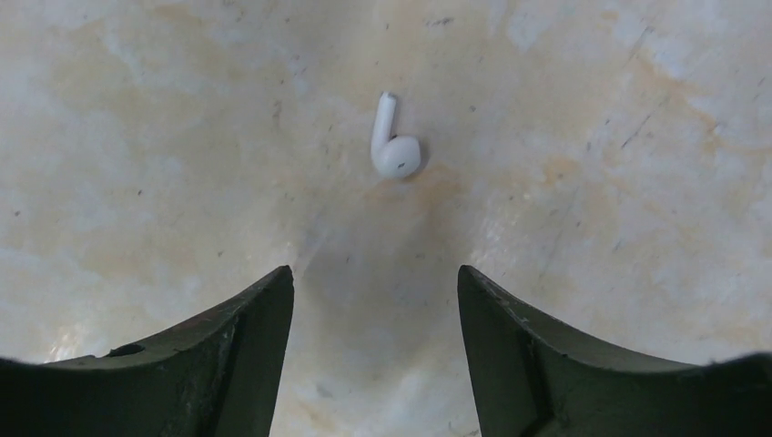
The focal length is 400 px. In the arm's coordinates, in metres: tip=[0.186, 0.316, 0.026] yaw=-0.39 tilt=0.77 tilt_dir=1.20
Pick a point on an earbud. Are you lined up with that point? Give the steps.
Earbud: at (395, 152)
Going straight down, the gripper lands at: (376, 268)
Offset right in the picture: about 0.008 m
Offset up in the picture: about 0.047 m
Picture right, in the arm's axes = (cos(yaw), sin(yaw)) = (cos(-0.39), sin(-0.39)) = (0.925, -0.380)
Picture up, in the arm's axes = (-sin(yaw), cos(yaw)) = (0.380, 0.925)
Move = offset right * picture right + offset up * picture up = 0.008 * (0.925, -0.380) + 0.047 * (0.380, 0.925) = (0.025, 0.040) m
Target = tip + move = (0.186, 0.316) + (0.025, 0.040) = (0.211, 0.356) m
Distance to move = sqrt(0.025^2 + 0.040^2) = 0.047 m
Lined up (within 0.02 m)? 0.047 >= 0.02, so no
